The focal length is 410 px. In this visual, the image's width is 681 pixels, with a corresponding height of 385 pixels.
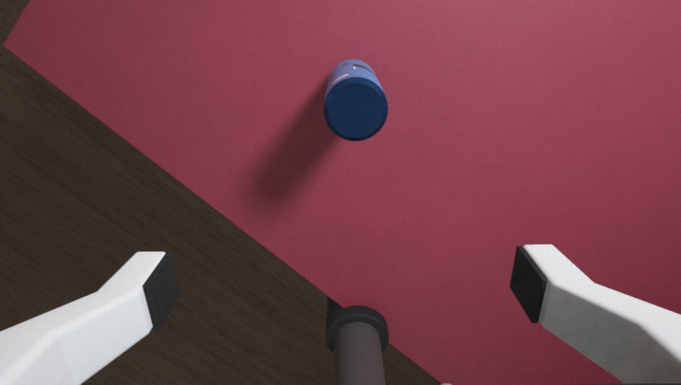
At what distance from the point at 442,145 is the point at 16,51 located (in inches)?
18.90

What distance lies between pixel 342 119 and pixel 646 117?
0.373m

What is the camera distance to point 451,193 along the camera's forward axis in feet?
1.677

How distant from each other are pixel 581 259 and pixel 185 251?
135.6cm

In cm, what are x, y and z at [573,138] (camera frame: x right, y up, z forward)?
(27.2, 6.3, 48.2)

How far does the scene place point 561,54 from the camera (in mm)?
444

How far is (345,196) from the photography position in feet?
1.684

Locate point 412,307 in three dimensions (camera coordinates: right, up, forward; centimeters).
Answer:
(10.1, -16.2, 58.3)

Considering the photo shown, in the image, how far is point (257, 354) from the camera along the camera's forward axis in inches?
69.32

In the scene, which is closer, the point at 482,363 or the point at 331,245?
the point at 331,245

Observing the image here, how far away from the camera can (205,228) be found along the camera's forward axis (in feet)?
4.958

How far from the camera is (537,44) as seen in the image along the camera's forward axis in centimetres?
44.0

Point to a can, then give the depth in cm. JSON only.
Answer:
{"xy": [354, 101], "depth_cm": 33.2}

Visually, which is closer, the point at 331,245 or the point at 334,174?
the point at 334,174

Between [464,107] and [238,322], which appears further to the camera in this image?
[238,322]

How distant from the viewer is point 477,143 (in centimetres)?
48.5

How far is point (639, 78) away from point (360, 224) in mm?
353

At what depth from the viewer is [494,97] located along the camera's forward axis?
0.463 metres
